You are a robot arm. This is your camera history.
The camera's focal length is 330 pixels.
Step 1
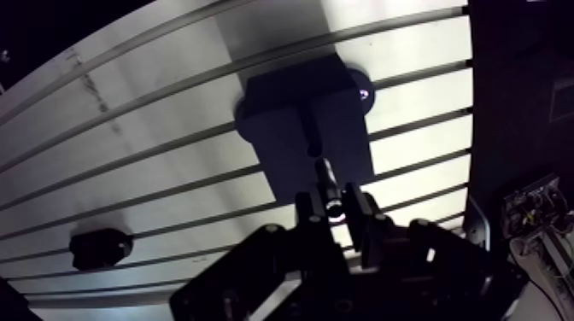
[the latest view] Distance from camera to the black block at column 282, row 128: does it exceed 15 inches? no
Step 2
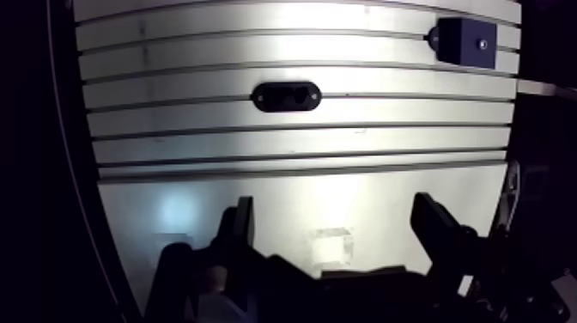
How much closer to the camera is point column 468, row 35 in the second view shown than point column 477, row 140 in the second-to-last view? 41.0 inches
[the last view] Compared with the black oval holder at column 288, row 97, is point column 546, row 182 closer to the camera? no
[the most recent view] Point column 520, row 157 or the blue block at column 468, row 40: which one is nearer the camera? the blue block at column 468, row 40
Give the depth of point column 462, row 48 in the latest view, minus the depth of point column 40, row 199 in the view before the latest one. 3.2 inches
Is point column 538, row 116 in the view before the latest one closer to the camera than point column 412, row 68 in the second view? no
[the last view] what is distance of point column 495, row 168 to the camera 22.1 inches
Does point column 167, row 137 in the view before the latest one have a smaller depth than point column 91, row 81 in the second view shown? yes
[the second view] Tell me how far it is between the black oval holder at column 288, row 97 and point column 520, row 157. 76.0 inches
